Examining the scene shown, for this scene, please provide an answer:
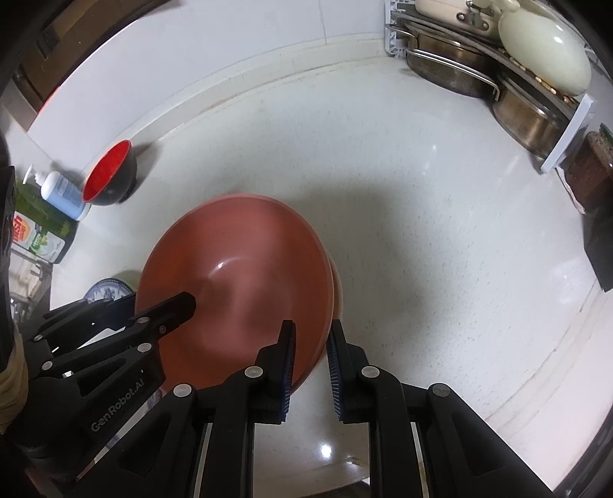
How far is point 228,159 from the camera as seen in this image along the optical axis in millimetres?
268

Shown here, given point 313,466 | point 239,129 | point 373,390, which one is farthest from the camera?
point 239,129

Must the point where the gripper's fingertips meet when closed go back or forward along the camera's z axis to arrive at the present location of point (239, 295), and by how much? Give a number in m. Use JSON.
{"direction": "forward", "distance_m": 0.024}

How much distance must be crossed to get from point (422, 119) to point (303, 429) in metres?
0.377

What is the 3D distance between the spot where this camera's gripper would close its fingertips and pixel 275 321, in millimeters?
28

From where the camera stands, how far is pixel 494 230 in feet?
0.614

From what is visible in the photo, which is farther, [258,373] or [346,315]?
[346,315]

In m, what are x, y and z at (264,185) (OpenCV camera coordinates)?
(-0.049, -0.084, 0.242)

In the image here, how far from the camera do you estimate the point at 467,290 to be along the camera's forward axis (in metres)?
0.174

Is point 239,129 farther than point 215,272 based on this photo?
Yes

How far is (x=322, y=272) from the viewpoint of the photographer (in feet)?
0.383

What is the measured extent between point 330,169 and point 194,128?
0.261m

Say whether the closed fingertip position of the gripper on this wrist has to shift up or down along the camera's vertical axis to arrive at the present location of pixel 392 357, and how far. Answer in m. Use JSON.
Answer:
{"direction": "down", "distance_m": 0.037}

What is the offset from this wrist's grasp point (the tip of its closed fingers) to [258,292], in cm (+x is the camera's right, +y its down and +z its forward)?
(-3.5, -1.7, 2.2)

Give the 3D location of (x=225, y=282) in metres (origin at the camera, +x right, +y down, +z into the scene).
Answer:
(-0.059, 0.013, 0.156)

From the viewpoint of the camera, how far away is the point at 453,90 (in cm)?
27.2

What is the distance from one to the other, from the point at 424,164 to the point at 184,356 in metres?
0.287

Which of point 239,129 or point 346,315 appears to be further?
point 239,129

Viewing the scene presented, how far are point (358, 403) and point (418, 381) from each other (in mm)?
123

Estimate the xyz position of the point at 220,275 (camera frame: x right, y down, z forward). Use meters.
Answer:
(-0.062, 0.009, 0.157)

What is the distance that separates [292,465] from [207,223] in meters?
0.203

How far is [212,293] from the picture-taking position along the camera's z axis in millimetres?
155

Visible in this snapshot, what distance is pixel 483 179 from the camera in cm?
20.8

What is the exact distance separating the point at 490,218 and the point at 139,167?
1.692 ft

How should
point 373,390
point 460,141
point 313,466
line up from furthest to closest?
point 460,141
point 313,466
point 373,390

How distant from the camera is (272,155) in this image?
25.7 cm

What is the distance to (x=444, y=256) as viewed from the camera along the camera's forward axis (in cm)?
18.8
